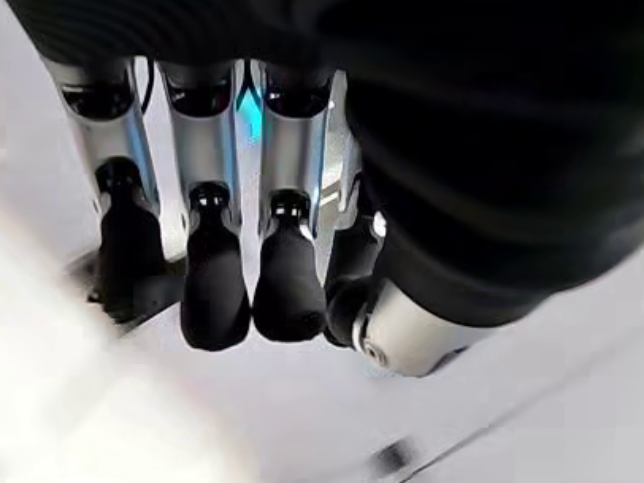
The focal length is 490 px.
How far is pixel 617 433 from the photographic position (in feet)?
3.53

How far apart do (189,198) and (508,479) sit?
108.2cm

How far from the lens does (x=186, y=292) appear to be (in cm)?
12.7

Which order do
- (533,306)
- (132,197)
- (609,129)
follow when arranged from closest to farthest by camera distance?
(609,129) → (533,306) → (132,197)

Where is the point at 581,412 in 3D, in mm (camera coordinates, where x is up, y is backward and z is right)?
(-340, -1009, 507)

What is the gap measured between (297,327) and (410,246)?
0.191 feet

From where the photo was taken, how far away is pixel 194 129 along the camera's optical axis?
5.07 inches

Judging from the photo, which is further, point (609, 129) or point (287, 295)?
point (287, 295)

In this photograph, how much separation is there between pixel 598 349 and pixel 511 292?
1.04 meters

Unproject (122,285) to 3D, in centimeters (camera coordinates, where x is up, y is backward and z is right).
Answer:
(-1.2, -12.4, -5.2)

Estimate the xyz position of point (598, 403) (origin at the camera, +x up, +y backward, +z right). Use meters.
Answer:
(-0.323, -1.017, 0.543)

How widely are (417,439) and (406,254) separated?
3.040 ft

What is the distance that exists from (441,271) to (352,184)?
62mm

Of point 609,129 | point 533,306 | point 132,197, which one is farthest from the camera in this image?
point 132,197

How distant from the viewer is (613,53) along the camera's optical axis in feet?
0.17

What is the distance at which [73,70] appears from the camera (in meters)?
0.10

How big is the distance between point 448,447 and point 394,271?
3.170 feet

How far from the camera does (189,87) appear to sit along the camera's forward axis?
0.12m

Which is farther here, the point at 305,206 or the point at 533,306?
the point at 305,206

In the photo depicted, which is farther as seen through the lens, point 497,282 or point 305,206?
point 305,206

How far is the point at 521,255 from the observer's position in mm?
67

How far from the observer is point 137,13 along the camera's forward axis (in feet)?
0.25

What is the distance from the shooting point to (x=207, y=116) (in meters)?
0.13
